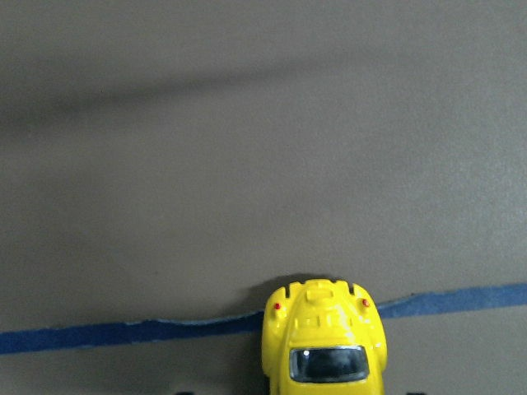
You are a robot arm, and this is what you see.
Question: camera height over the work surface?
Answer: The camera is at 15.5 centimeters.

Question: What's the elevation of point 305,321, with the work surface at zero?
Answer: Its height is 2.4 centimeters.

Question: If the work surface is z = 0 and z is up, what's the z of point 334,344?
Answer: Its height is 3.0 centimeters.

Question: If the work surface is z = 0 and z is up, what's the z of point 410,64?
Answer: It's 0.0 centimeters up.

